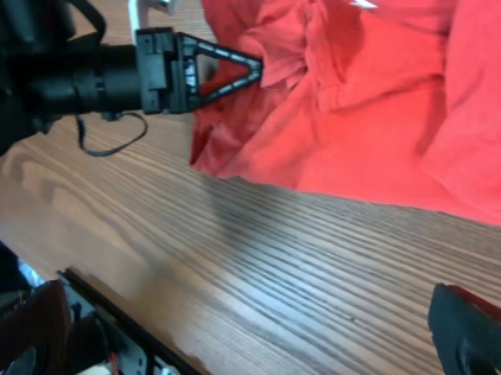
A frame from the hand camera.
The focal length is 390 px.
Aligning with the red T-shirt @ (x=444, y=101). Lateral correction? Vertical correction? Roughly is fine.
Adjust 12 centimeters right and 0 centimeters up.
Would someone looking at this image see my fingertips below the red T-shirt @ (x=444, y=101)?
Yes.
